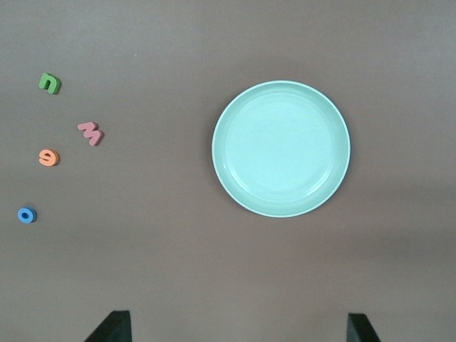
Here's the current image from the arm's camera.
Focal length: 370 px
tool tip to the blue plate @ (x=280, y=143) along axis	393 mm
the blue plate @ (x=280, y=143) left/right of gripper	right
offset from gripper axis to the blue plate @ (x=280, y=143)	right: 34 mm, up: 81 mm
